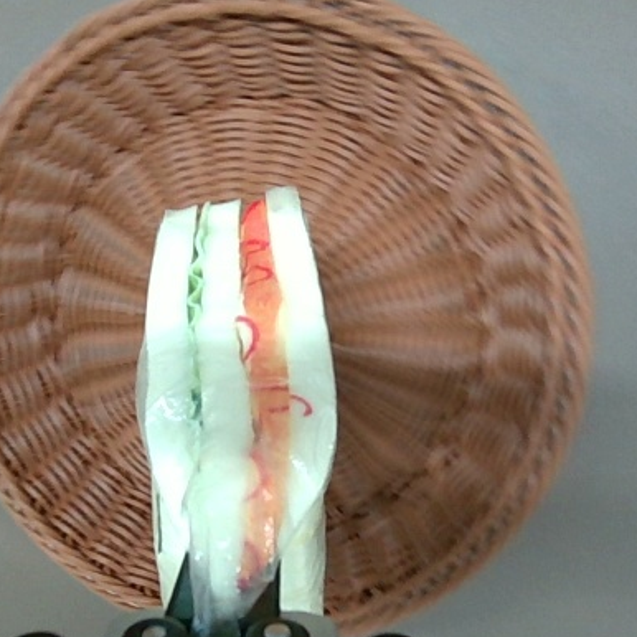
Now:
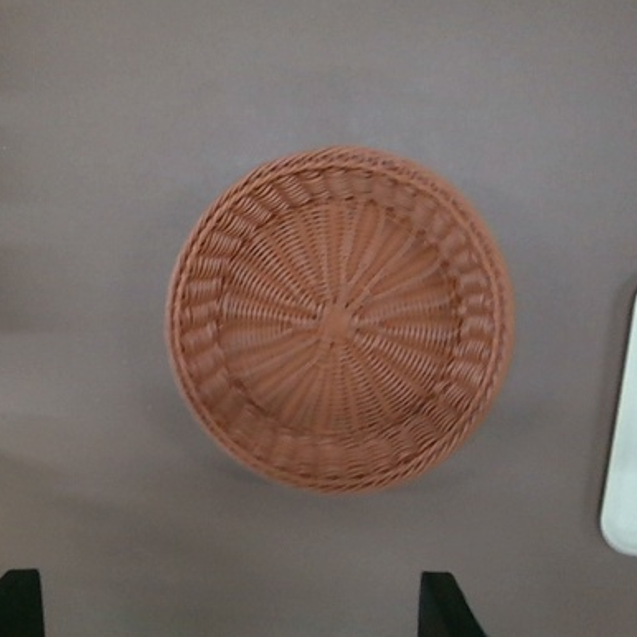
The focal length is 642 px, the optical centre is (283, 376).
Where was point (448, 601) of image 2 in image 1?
on the gripper
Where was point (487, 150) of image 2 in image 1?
[553, 6]
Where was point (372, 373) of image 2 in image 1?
hidden
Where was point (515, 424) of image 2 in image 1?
[578, 531]
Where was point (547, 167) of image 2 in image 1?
out of view
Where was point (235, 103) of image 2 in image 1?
out of view
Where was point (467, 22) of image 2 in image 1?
out of view
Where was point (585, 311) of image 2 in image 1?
out of view
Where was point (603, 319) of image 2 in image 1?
out of view
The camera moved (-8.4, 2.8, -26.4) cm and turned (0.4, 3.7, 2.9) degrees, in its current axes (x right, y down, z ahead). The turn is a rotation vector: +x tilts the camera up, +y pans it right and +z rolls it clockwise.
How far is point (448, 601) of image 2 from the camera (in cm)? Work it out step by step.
In image 1: it moves with the camera, so can't triangulate
Depth by eye ≈ 12.9 cm
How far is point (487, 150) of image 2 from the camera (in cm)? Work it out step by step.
In image 1: (553, 6)
Lens distortion: small
With the camera's turn undone = (553, 6) rotated by (-0.4, -3.7, -2.9) degrees = (486, 9)
Shift in y = 9 − 150 = -141 px
Pixels from centre = 9 − 376 = -367 px
Depth = (focal length × move down − pixels from centre × move ahead) / shift = (642 × 2.8 − (-367) × (-26.4)) / (-141) = (1797.6 − 9688.8) / (-141) = -7891.2 / (-141) = 56.0 cm
